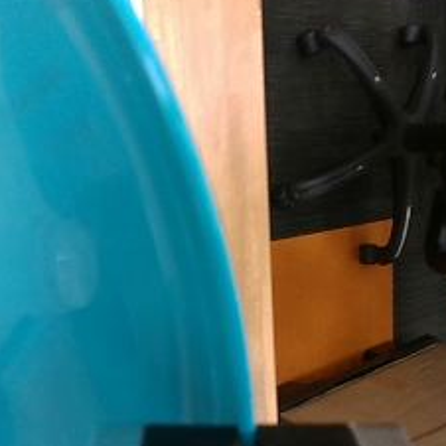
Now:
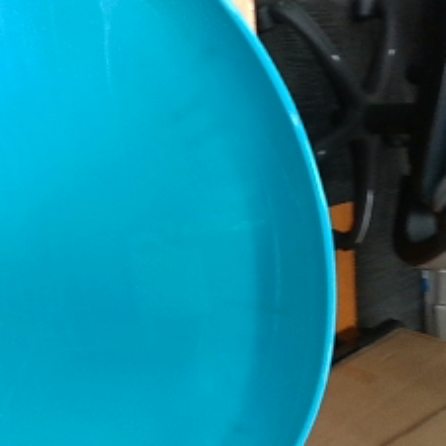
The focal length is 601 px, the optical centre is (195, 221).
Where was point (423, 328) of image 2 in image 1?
out of view
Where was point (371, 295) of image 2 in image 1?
[411, 311]
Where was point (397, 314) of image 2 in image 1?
[437, 333]
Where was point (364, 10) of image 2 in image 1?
[410, 37]
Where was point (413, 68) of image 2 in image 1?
out of view
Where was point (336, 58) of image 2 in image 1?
[378, 79]
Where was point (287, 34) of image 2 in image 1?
[333, 57]
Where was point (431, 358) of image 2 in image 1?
out of view
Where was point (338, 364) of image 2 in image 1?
[370, 373]
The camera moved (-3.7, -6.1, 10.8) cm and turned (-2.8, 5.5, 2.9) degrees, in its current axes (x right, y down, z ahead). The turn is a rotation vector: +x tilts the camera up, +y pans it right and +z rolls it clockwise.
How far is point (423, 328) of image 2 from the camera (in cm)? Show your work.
In image 1: out of view, so can't triangulate
Depth by eye ≈ 189.5 cm
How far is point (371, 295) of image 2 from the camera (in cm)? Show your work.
In image 1: (411, 311)
Lens distortion: small
Corrected for the turn = (411, 311) rotated by (2.8, -5.5, -2.9) degrees = (350, 270)
Parallax in y = 270 − 295 = -25 px
Pixels from centre = 270 − 221 = 49 px
Depth = (focal length × move down − pixels from centre × move ahead) ÷ parallax = (601 × (-6.1) − 49 × 10.8) ÷ (-25) = (-3666.1 − 529.2) ÷ (-25) = -4195.3 ÷ (-25) = 167.8 cm
